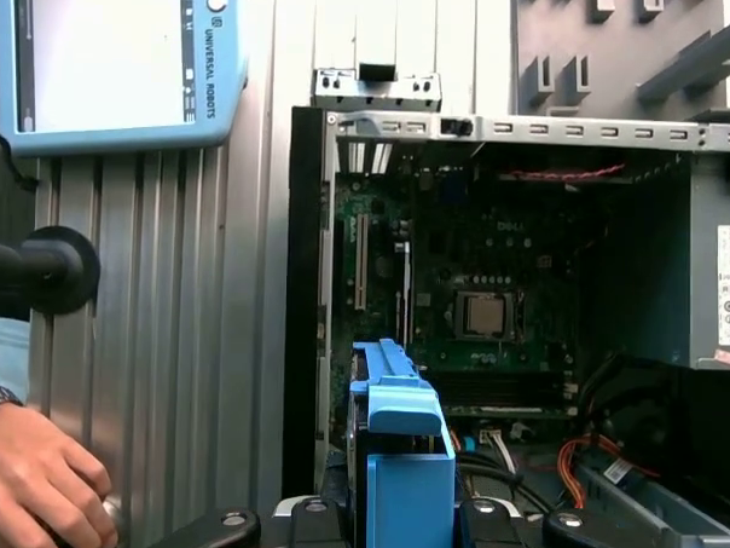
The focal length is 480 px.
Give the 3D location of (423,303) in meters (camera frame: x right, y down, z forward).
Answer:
(0.054, 0.027, 0.441)

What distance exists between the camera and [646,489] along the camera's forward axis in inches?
15.74

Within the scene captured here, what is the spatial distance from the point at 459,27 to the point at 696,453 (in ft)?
1.51

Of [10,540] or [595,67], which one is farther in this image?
[595,67]

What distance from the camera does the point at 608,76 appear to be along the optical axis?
0.47m

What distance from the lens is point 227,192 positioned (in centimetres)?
46.0

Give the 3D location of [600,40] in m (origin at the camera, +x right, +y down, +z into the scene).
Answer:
(0.231, -0.229, 0.469)

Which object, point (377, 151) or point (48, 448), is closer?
point (377, 151)

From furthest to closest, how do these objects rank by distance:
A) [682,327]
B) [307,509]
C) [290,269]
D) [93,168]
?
1. [93,168]
2. [682,327]
3. [290,269]
4. [307,509]

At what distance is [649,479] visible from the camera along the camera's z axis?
403mm

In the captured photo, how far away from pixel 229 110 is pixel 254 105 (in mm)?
49

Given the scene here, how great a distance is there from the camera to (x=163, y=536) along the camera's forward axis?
444 mm

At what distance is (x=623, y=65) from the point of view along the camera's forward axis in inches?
18.46

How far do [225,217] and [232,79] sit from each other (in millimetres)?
125

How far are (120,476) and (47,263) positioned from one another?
21.0 cm

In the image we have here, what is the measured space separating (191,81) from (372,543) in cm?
42.5

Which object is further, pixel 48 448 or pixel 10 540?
pixel 48 448

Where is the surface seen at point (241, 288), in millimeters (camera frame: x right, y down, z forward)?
(-119, 14, 457)

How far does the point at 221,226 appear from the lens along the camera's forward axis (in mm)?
463

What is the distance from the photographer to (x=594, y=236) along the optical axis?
0.43 m

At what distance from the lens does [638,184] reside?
0.37 m

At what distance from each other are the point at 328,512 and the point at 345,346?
1.081 ft

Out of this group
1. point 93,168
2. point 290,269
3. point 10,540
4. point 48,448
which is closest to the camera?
point 290,269
